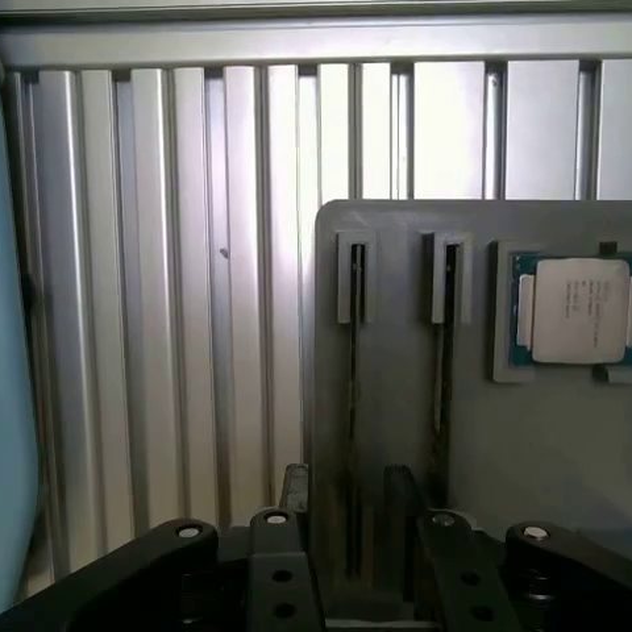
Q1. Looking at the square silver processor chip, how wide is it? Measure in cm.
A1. 3.8cm

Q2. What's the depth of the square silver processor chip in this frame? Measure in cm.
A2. 20.5cm

